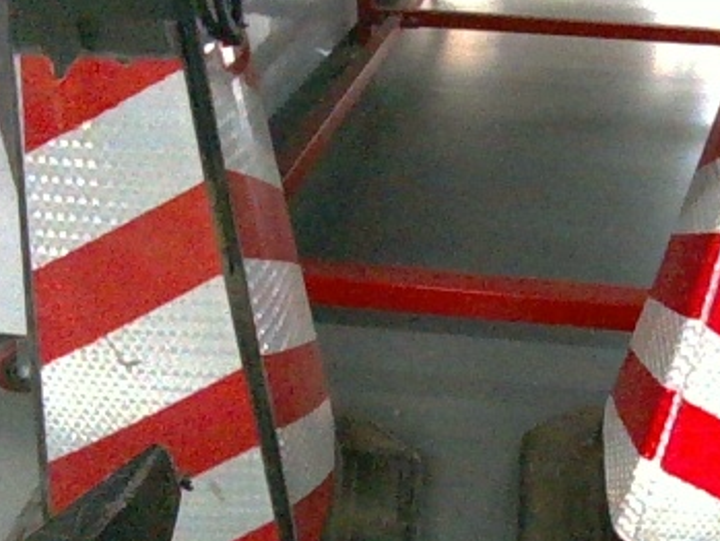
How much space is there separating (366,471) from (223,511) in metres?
0.227

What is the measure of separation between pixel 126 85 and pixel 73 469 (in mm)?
275

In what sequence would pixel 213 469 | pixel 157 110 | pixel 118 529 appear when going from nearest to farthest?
pixel 118 529 < pixel 157 110 < pixel 213 469

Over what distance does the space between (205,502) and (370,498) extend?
0.714 ft

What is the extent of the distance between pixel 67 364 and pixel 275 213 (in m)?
0.173

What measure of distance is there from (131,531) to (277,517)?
0.556m

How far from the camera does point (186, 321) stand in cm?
55.2

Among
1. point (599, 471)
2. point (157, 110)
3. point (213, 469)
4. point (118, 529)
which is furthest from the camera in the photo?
point (599, 471)

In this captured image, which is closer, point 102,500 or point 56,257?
point 102,500

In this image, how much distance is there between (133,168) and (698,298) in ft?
1.290

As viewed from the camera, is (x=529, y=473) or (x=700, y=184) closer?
(x=700, y=184)

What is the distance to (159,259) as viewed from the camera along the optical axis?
537mm

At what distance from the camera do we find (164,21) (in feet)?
1.592

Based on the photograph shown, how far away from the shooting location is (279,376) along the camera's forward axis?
606 mm

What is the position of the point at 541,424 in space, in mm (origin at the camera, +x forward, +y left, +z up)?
(957, -213, -184)

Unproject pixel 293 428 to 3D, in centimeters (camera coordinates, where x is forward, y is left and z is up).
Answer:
(63.7, 5.0, -12.1)

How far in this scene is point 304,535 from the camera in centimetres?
65.7

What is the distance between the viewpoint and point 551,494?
2.704ft

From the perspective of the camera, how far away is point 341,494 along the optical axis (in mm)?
784

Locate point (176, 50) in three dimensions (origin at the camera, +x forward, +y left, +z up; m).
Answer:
(0.490, 0.104, 0.125)

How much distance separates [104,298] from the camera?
1.806 feet

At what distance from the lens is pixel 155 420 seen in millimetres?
584

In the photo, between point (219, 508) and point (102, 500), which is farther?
point (219, 508)
